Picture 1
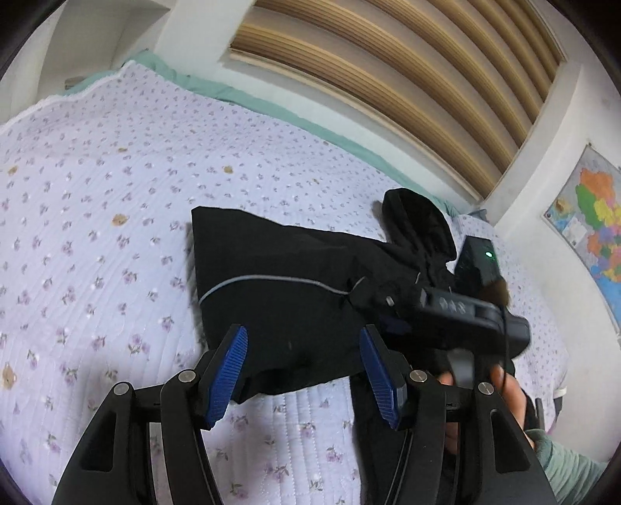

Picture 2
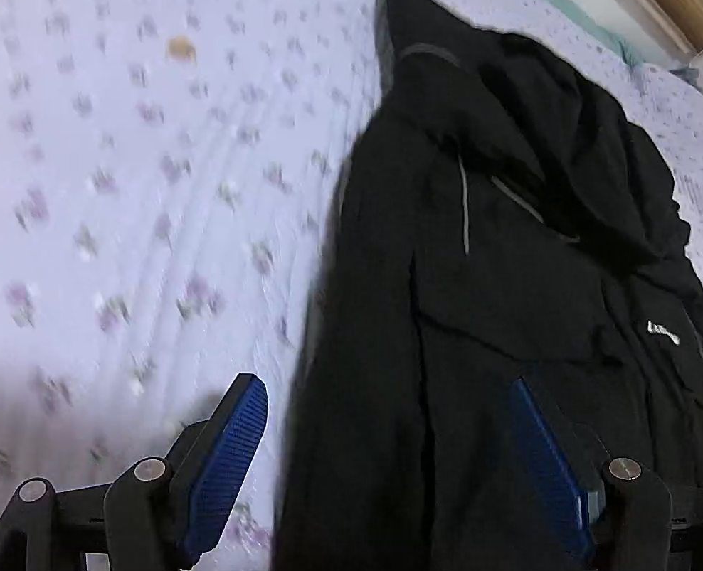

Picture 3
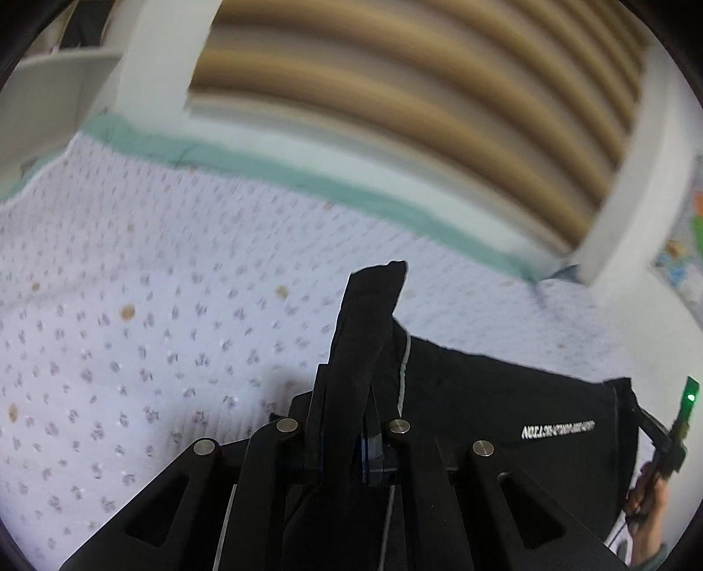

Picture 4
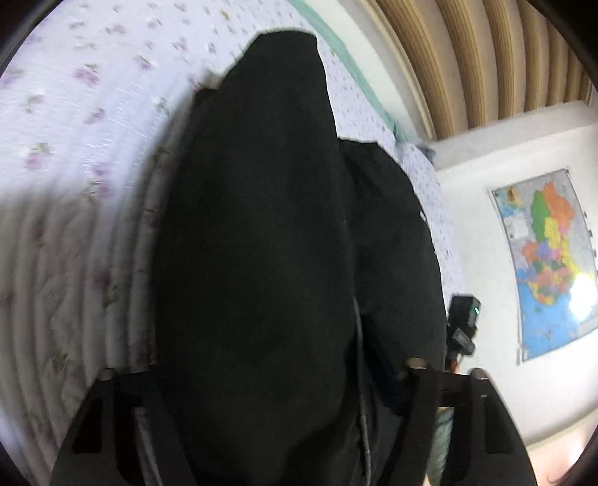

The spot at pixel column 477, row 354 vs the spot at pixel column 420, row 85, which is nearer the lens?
Checking the spot at pixel column 477, row 354 against the spot at pixel column 420, row 85, the one with less depth is the spot at pixel column 420, row 85.
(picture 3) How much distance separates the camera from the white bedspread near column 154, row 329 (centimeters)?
The white bedspread near column 154, row 329 sits 24.1 cm from the camera.
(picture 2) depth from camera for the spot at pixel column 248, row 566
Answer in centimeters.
The spot at pixel column 248, row 566 is at a depth of 12.9 cm.
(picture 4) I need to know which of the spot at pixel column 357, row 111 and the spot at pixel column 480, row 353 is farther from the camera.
Checking the spot at pixel column 357, row 111 against the spot at pixel column 480, row 353, the farther from the camera turns out to be the spot at pixel column 480, row 353.
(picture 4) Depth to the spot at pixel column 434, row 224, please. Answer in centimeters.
The camera is separated from the spot at pixel column 434, row 224 by 71.6 cm.
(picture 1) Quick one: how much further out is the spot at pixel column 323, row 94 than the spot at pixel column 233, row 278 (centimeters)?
Relative to the camera, the spot at pixel column 323, row 94 is deeper than the spot at pixel column 233, row 278 by 48.5 cm.
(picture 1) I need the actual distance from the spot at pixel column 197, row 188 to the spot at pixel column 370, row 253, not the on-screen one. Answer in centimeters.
Straight-line distance, the spot at pixel column 197, row 188 to the spot at pixel column 370, row 253: 30.4 cm.
